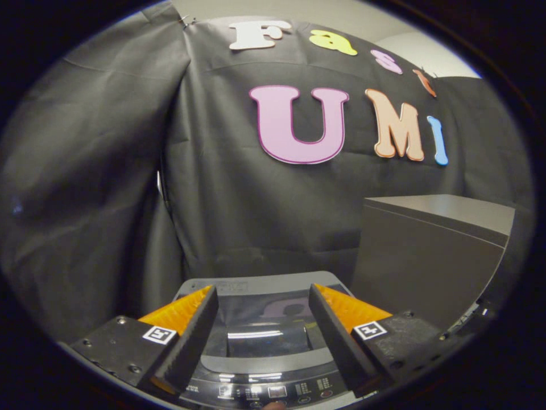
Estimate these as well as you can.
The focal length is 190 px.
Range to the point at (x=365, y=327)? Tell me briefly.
The depth of the point at (x=365, y=327) is 64 mm.
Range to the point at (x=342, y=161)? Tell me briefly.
The depth of the point at (x=342, y=161) is 540 mm.
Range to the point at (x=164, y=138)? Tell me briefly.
The depth of the point at (x=164, y=138) is 424 mm.
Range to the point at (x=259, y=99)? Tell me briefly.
The depth of the point at (x=259, y=99) is 475 mm.
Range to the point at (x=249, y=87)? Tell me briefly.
The depth of the point at (x=249, y=87) is 467 mm.
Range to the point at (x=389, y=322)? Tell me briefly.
The depth of the point at (x=389, y=322) is 62 mm.
